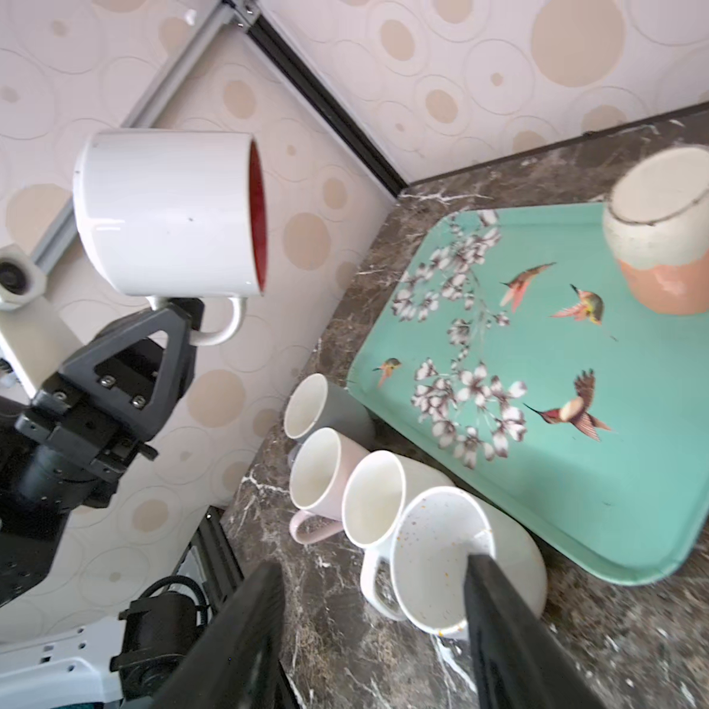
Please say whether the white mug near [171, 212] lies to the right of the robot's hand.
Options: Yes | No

No

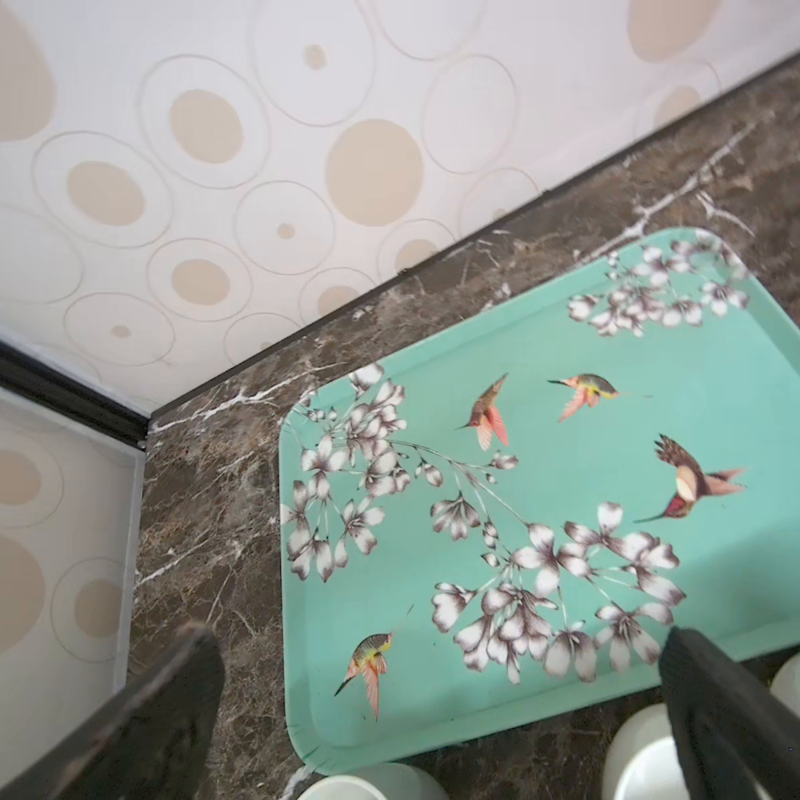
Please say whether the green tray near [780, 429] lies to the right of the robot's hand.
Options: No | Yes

Yes

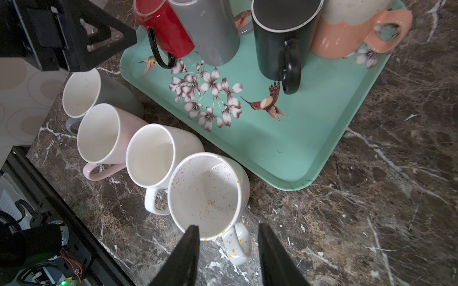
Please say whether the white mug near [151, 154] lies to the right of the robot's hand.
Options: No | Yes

No

